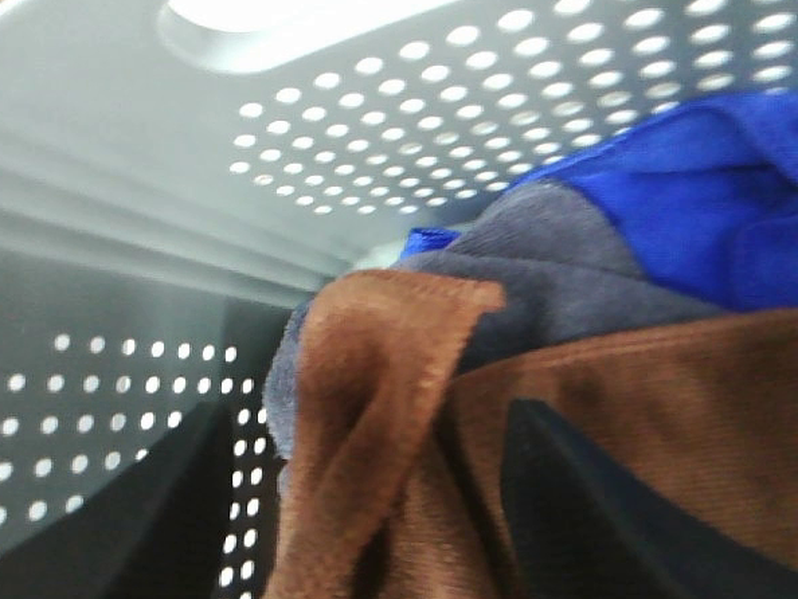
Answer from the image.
What's the sideways correction so the jaws line up with the blue cloth at pixel (691, 199)? Tell me briefly.
Best guess: 81 mm right.

Determine whether the gripper is lined up with the grey cloth at pixel (543, 251) to a tolerance of 21 mm. Answer yes or no.
No

How far should you strafe to line up with the towel at pixel (382, 427)? Tell me briefly.
It's 3 mm right.

